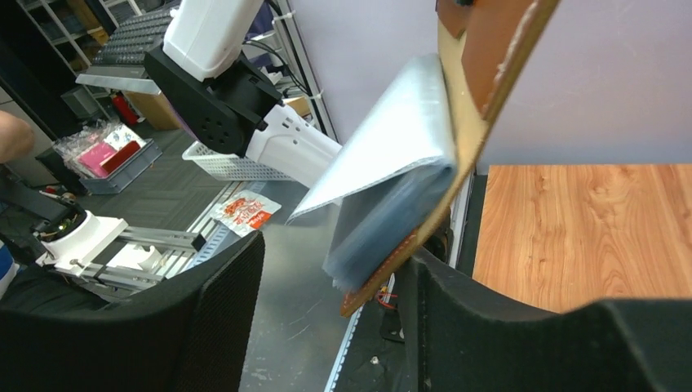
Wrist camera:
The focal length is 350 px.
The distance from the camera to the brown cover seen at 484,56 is 9.2 centimeters.
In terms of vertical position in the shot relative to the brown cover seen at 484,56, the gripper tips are further down.
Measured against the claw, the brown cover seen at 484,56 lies right.
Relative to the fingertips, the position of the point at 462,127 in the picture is higher.
